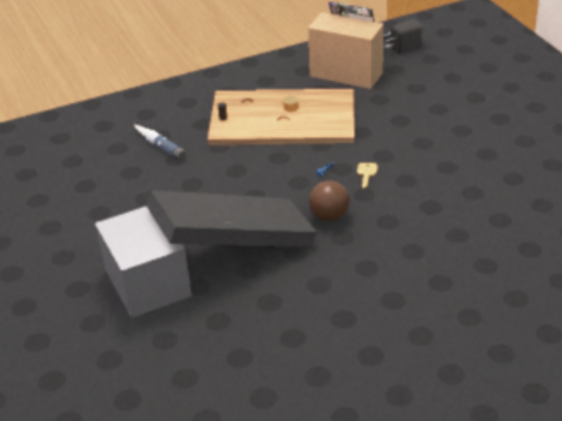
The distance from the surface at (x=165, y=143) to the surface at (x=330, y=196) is 9.4 inches.
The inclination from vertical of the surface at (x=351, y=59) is 0 deg.
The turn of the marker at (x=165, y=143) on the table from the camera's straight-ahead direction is 41 deg.
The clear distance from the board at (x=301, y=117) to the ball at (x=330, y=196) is 4.6 inches.
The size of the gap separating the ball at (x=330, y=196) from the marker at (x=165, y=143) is 7.2 inches.
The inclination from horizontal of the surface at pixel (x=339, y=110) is 0 deg.
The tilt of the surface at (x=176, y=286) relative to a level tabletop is 90 deg.
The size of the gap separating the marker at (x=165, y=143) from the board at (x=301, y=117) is 1.3 inches.
